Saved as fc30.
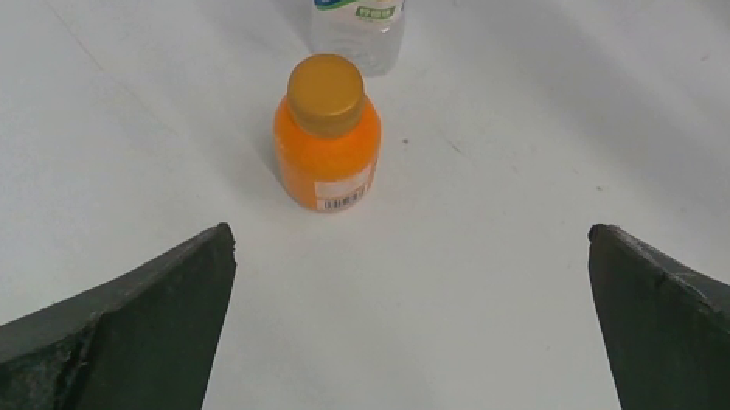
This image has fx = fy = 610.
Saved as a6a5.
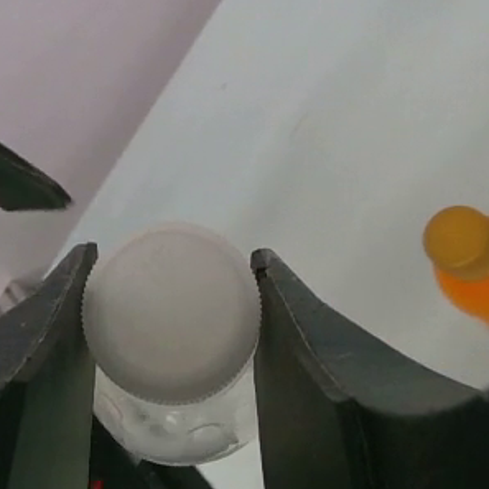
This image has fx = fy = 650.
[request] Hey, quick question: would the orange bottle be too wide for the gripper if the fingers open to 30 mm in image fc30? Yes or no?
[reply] yes
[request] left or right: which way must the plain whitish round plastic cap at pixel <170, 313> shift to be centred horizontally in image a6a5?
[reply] right
